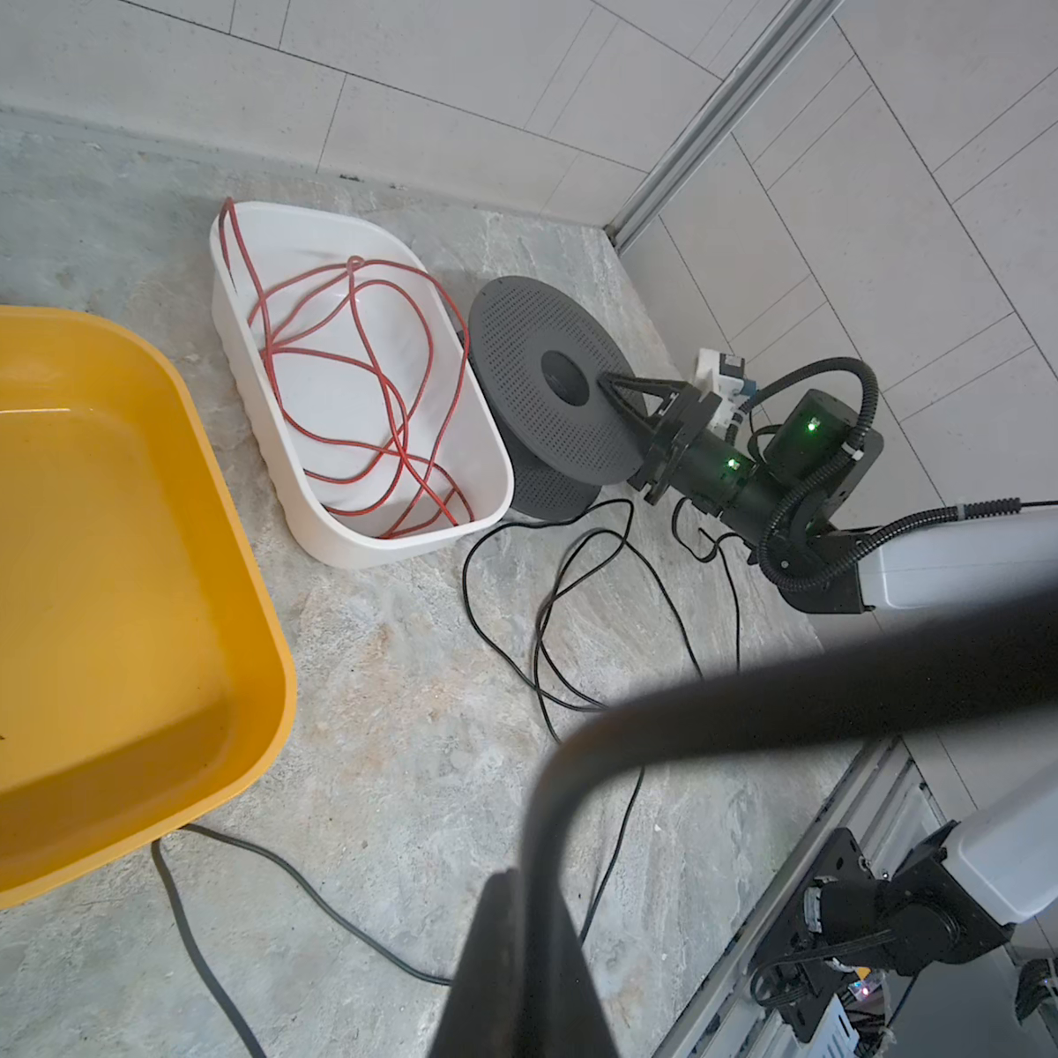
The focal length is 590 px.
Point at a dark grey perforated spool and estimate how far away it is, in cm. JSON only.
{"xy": [547, 350], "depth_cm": 51.8}
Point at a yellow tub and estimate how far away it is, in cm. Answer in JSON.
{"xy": [35, 681], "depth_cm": 28.7}
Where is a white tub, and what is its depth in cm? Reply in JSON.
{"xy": [294, 240], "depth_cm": 42.8}
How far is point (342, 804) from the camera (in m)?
0.35
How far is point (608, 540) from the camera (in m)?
0.57
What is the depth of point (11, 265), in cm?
35.6
